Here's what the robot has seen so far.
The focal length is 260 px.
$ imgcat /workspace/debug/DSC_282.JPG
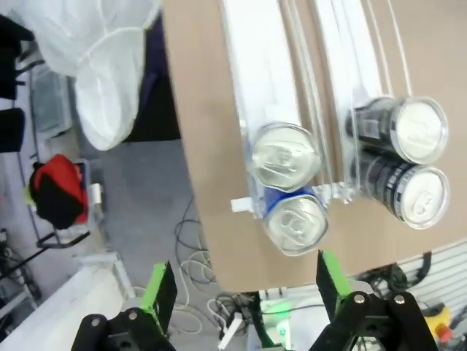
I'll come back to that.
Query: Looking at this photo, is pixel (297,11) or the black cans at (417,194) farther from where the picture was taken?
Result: Pixel (297,11)
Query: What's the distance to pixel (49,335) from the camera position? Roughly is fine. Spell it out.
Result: Eighty-two centimetres
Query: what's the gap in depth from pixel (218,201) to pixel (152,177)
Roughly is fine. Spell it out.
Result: Ninety-seven centimetres
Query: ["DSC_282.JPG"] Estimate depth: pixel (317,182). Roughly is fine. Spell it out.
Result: Thirty-three centimetres
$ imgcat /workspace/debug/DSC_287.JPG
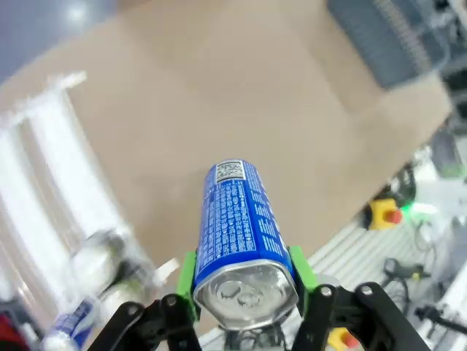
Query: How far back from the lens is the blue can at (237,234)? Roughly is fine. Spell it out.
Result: Twelve centimetres
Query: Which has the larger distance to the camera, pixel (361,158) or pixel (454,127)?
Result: Pixel (454,127)
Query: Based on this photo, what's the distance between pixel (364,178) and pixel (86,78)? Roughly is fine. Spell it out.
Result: Fifty-seven centimetres
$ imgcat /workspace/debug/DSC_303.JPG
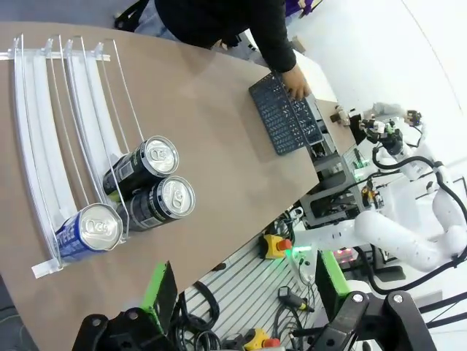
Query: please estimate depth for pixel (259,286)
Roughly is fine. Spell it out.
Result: Eighty-four centimetres
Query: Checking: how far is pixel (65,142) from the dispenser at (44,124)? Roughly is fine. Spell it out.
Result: Five centimetres
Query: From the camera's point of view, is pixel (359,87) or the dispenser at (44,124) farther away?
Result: Pixel (359,87)
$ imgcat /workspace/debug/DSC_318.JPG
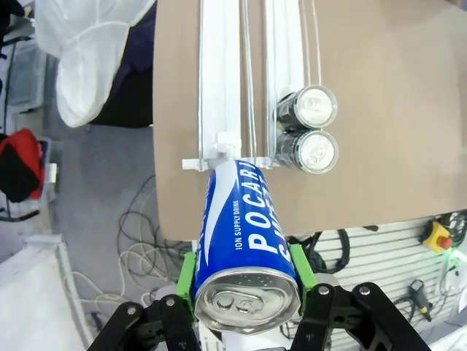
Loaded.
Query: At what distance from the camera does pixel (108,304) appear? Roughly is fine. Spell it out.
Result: One hundred forty-two centimetres
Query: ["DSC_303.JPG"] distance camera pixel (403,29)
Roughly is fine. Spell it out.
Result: Three hundred seventeen centimetres
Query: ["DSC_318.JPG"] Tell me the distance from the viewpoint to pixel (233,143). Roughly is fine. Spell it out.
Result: Forty-five centimetres
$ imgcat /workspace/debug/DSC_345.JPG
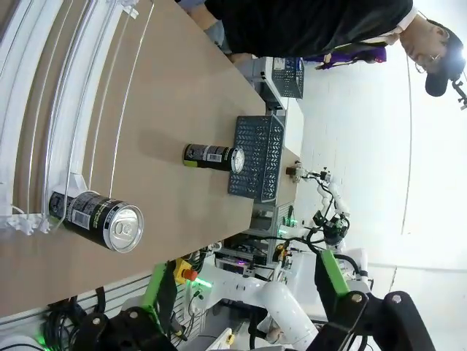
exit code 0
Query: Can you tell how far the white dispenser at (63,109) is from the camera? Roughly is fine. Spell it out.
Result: Thirty-one centimetres
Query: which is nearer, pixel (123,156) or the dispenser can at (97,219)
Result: The dispenser can at (97,219)
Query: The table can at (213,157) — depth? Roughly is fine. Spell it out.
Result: Sixty centimetres
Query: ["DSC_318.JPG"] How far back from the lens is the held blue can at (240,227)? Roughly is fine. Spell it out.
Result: Thirteen centimetres
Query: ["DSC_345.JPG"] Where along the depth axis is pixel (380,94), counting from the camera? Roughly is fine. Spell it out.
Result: Three hundred ninety-eight centimetres
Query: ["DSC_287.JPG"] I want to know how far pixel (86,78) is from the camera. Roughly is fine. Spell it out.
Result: Thirty-nine centimetres
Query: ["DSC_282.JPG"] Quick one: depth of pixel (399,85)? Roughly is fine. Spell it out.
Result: Thirty centimetres
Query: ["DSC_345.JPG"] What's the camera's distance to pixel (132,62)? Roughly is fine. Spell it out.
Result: Forty-two centimetres
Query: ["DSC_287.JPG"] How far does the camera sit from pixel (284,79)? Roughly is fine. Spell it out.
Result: Forty-eight centimetres
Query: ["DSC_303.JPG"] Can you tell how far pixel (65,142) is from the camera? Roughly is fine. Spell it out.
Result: Thirty-seven centimetres
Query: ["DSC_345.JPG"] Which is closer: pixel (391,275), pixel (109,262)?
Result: Pixel (109,262)
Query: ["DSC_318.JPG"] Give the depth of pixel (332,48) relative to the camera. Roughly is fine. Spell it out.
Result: Forty-four centimetres
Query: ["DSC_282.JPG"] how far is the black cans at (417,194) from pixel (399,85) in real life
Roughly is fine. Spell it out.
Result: Nineteen centimetres
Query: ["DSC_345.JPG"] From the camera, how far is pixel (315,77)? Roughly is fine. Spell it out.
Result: Four hundred forty-nine centimetres
